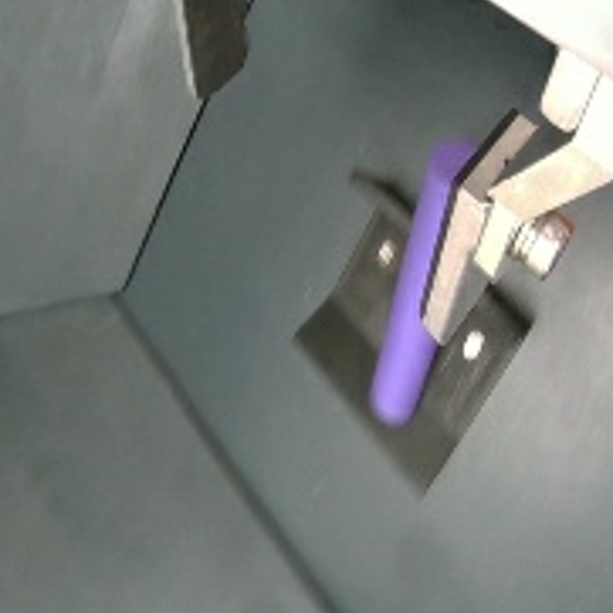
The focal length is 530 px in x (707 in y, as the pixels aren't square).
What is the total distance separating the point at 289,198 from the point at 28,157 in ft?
0.752

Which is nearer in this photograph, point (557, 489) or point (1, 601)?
point (557, 489)

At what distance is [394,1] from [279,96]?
10.5 centimetres

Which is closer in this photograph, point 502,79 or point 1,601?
point 502,79

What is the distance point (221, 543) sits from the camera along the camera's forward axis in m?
0.431

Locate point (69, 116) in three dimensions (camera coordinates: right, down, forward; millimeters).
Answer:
(-201, -121, 437)

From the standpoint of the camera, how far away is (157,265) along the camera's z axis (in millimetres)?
491

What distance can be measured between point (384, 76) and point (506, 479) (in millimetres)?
227

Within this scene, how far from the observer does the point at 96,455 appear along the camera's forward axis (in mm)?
454

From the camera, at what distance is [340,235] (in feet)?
1.324

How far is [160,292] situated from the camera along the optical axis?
49.1 centimetres

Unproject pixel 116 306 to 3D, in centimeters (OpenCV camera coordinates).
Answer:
(-18.5, 0.0, 51.0)

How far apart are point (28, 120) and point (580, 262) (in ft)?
1.407

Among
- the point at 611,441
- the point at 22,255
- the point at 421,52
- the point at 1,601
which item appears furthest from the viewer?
the point at 22,255

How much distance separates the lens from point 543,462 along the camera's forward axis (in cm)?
34.6

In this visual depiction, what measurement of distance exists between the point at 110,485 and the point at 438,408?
10.79 inches

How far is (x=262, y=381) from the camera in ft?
1.453

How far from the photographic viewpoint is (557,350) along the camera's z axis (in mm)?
339

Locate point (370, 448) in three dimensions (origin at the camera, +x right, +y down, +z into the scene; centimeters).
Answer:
(4.8, 8.0, 40.1)

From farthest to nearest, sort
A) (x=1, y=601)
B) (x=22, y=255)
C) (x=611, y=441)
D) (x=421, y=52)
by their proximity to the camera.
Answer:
(x=22, y=255) → (x=1, y=601) → (x=421, y=52) → (x=611, y=441)

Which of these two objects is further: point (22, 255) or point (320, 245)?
point (22, 255)

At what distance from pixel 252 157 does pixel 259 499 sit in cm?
21.6

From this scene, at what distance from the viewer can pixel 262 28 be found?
1.396 ft
